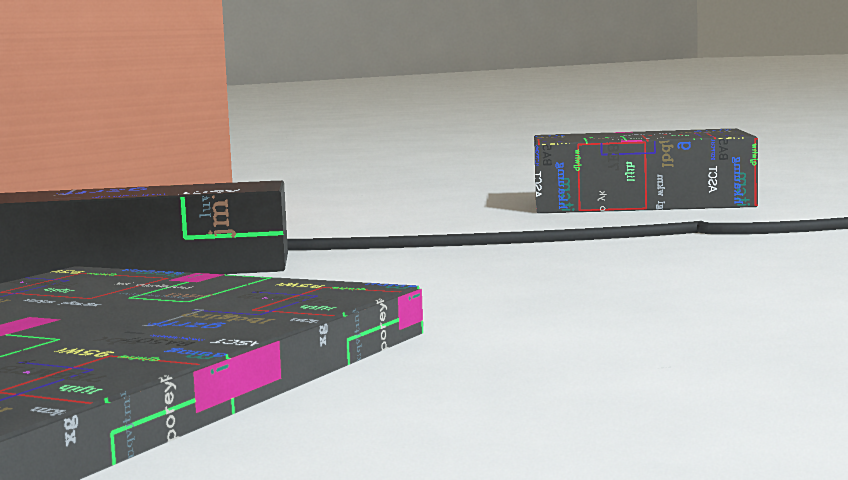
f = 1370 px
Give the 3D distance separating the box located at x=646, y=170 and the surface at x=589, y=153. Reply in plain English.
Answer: Straight line: 3.2 cm.
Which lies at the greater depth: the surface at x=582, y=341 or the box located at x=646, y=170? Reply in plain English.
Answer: Looks like the box located at x=646, y=170.
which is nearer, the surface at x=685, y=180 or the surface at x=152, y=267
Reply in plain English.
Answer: Closer: the surface at x=152, y=267
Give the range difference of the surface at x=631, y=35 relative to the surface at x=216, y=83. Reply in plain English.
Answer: Around 449.7 cm deeper.
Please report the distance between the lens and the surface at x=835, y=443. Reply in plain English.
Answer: That's 31.5 cm.
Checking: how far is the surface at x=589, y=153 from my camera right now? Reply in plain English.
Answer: 74.8 cm or so.
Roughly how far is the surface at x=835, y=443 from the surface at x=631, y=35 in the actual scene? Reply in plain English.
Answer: roughly 516.2 cm
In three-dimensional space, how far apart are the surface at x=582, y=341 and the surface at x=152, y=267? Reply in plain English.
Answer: ~22.8 cm
